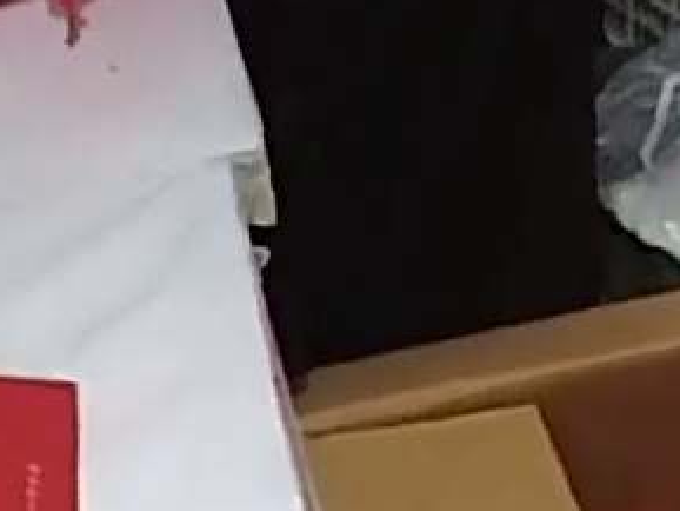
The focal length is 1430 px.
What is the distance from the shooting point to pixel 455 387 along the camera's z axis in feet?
3.11

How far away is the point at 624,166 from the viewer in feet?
4.30

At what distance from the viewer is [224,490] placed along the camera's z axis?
0.67 m

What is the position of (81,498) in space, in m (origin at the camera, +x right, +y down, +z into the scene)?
(-0.119, 0.111, 0.662)

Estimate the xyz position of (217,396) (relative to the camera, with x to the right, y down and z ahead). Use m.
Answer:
(-0.061, 0.070, 0.715)

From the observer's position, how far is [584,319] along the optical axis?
1.04 metres

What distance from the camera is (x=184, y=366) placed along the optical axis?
0.73 meters

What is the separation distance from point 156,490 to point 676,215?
2.195 ft

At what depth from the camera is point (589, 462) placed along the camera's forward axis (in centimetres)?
100.4

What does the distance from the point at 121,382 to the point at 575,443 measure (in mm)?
388

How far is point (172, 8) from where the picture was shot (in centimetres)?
94.3

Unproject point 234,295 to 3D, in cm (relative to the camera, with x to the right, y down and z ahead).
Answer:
(-5.6, 2.1, 76.1)

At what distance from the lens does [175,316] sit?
0.75 metres

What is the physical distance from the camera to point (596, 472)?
1009mm

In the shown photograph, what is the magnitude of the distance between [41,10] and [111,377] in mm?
334
